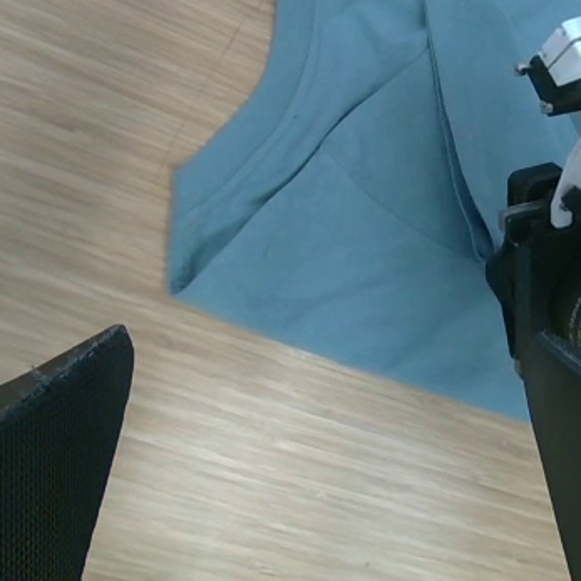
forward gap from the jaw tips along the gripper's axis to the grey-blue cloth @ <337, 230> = 172 millimetres
